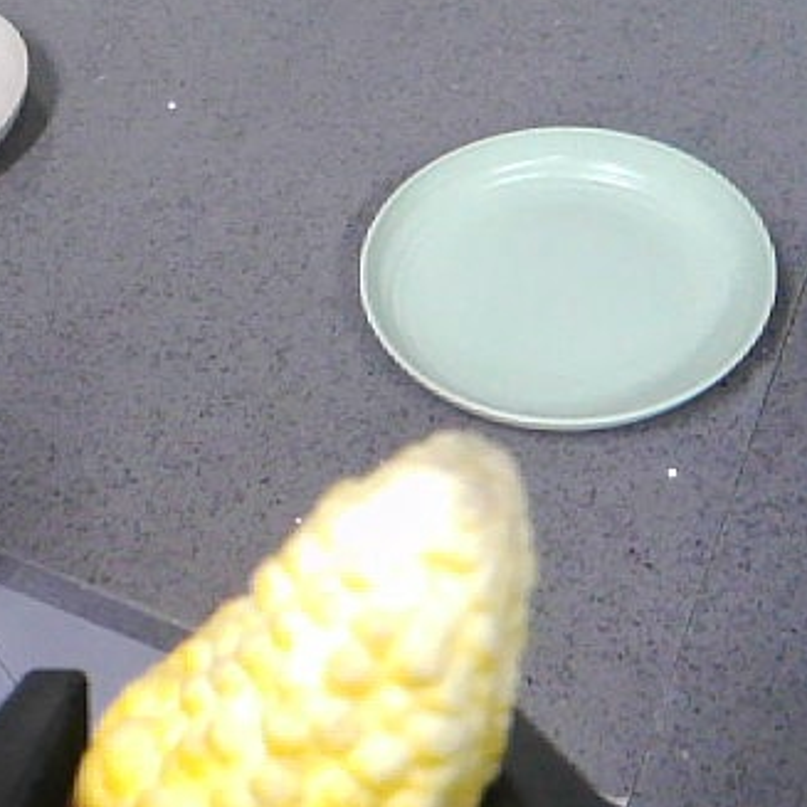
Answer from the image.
The true width of the green plate located at <571, 275> is 0.193 metres.
The depth of the green plate located at <571, 275> is 0.617 metres.
